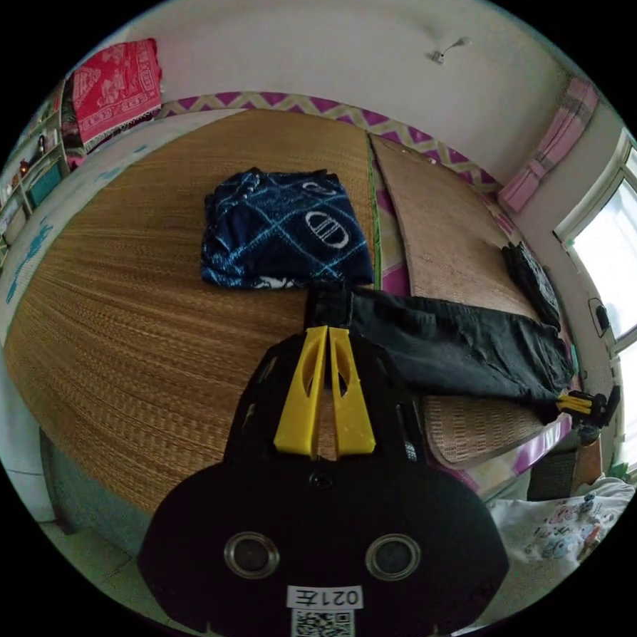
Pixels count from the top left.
A string stretched from the spot at column 224, row 424 to the spot at column 464, row 181 would measure 92.9 in.
A straight line from the spot at column 377, row 429 to the spot at column 178, row 435 would be 10.7 in long.
The camera sees the spot at column 377, row 429 at a depth of 2.5 in.
The spot at column 201, row 403 lies at roughly 9.0 in from the camera.
From the lens, the spot at column 464, row 181 is about 52.5 in away.
Seen from the camera, the spot at column 178, row 435 lies at a depth of 7.9 in.
